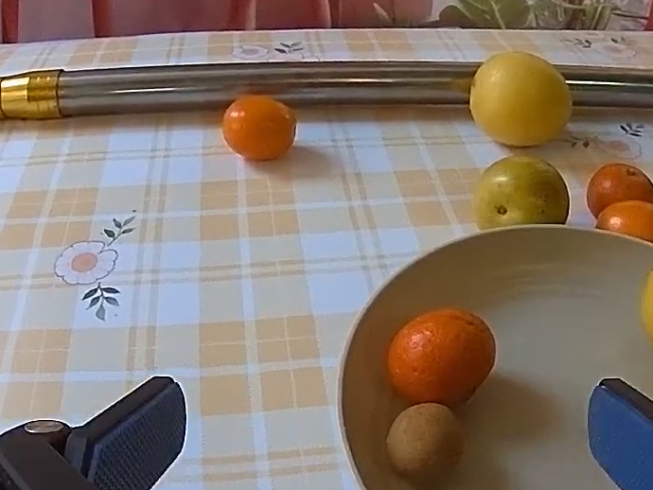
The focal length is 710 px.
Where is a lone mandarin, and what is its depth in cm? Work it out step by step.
Location: (257, 127)
Edges: (220, 129), (296, 129)
Size in pixels = 296 - 220 = 76 px
Physical size: about 4.1 cm
Distance = focal length * physical size / size in pixels = 710 * 4.1 / 76 = 38.3 cm
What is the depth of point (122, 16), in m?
0.803
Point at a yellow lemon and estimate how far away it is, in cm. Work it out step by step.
Location: (519, 98)
Edges: (468, 99), (571, 99)
Size in pixels = 571 - 468 = 103 px
Physical size: about 6.0 cm
Distance = focal length * physical size / size in pixels = 710 * 6.0 / 103 = 41.4 cm
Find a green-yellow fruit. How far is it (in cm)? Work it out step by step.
Location: (521, 193)
Edges: (473, 195), (567, 188)
Size in pixels = sqrt((567 - 473)^2 + (195 - 188)^2) = 94 px
Physical size: about 4.5 cm
Distance = focal length * physical size / size in pixels = 710 * 4.5 / 94 = 34.0 cm
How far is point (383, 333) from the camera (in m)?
0.265
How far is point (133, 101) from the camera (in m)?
0.411
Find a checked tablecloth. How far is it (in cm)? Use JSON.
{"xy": [17, 262], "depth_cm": 30.9}
